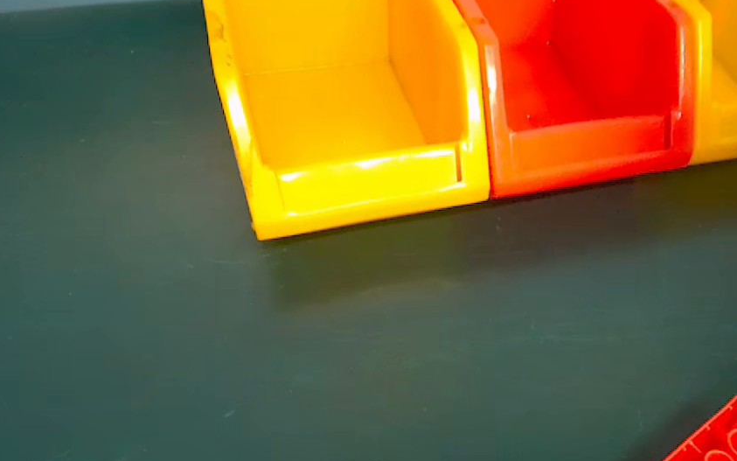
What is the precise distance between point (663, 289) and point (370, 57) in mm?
239

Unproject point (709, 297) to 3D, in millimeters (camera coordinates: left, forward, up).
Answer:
(-184, 295, -32)

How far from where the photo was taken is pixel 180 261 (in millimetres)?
319

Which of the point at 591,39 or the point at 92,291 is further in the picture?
the point at 591,39

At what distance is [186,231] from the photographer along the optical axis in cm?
33.3

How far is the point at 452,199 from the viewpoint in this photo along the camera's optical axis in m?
0.306

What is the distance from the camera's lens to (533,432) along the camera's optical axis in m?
0.244

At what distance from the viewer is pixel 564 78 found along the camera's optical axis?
1.388 ft

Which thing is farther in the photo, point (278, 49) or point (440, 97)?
point (278, 49)

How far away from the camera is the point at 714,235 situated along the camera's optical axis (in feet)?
1.076

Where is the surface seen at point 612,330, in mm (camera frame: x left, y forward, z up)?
(-124, 282, -46)

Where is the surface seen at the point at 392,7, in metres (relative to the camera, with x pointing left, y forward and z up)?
(-0.019, 0.410, 0.123)

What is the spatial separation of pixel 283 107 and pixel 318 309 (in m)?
0.148

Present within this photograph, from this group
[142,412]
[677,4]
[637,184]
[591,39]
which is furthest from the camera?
[591,39]

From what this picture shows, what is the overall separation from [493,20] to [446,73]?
0.444ft

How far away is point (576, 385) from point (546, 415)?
2.3cm

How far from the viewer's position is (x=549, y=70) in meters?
0.430

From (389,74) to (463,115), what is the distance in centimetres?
12.7

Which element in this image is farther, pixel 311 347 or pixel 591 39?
pixel 591 39

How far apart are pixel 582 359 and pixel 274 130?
22.2 centimetres

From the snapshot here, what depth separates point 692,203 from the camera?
0.347 metres

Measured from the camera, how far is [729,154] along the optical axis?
0.334 m

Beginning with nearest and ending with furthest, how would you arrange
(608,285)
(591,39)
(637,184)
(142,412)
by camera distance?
(142,412) < (608,285) < (637,184) < (591,39)
